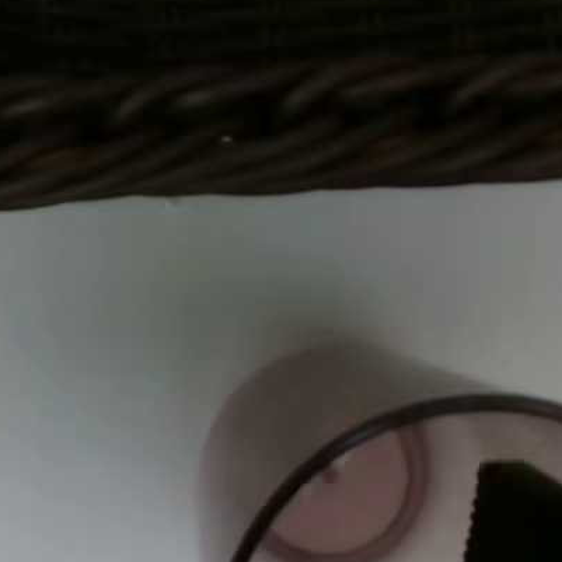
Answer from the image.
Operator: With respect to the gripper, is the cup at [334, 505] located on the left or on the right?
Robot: right
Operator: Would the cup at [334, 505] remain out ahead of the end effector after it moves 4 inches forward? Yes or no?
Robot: no
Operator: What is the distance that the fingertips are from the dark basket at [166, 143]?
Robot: 5.2 centimetres
